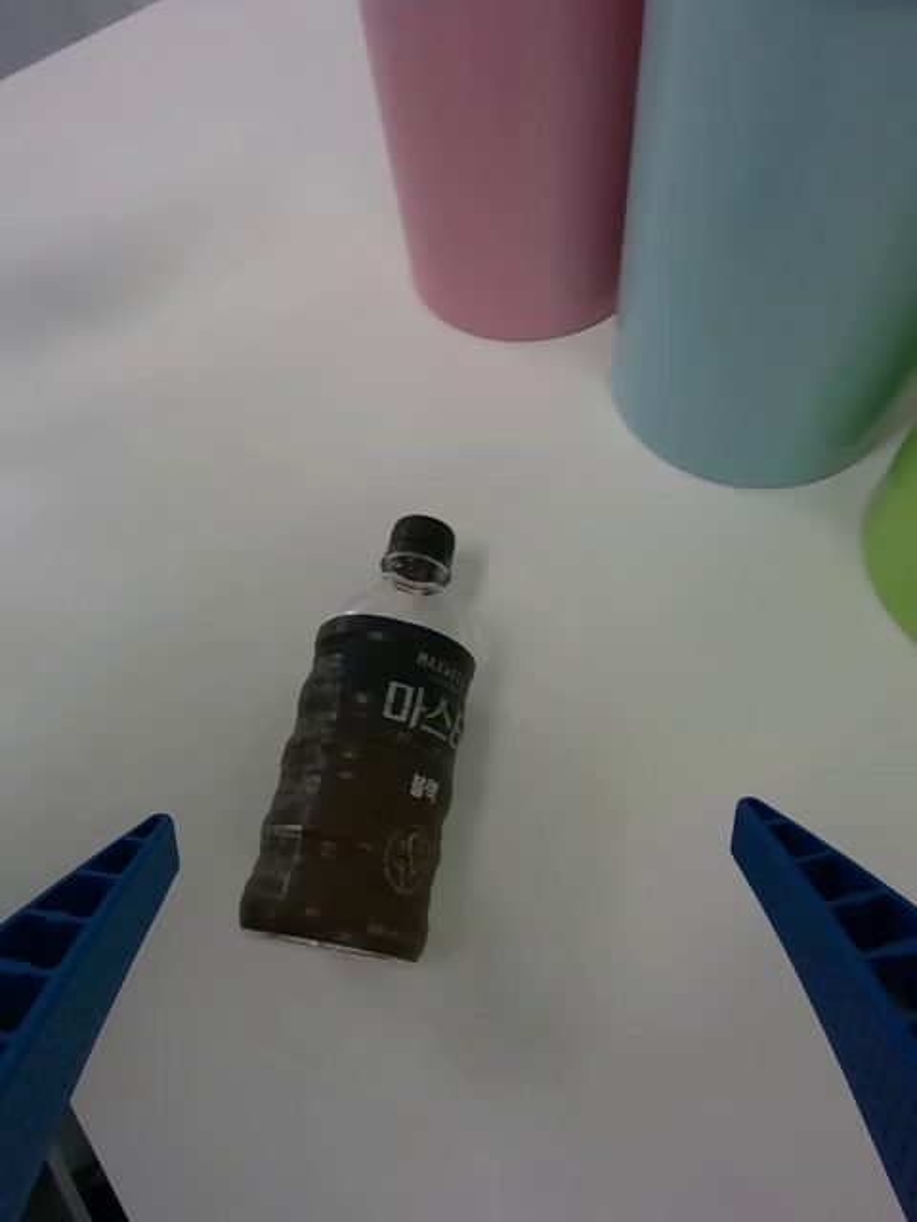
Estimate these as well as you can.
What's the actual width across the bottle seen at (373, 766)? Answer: about 2.5 inches
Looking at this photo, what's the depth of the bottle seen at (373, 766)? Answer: about 10.6 inches
